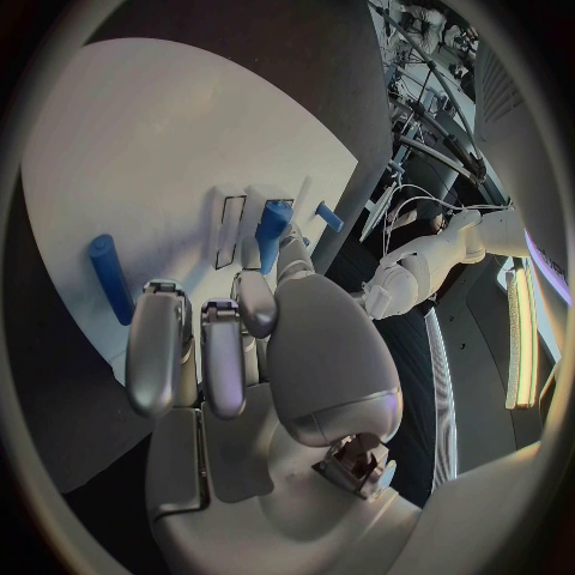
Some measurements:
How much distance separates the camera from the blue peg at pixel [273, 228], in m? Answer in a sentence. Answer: From where the picture was taken, the blue peg at pixel [273, 228] is about 0.126 metres away.
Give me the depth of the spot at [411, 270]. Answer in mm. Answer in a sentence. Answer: The spot at [411, 270] lies at roughly 291 millimetres from the camera.
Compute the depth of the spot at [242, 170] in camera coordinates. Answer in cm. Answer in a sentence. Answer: The z-distance from the camera to the spot at [242, 170] is 10.4 centimetres.
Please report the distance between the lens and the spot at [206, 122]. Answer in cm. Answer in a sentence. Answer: From where the picture was taken, the spot at [206, 122] is about 6.5 centimetres away.
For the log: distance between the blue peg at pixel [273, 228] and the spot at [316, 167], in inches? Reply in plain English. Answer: Straight-line distance, the blue peg at pixel [273, 228] to the spot at [316, 167]: 3.9 inches.
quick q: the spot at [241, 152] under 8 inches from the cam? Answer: yes
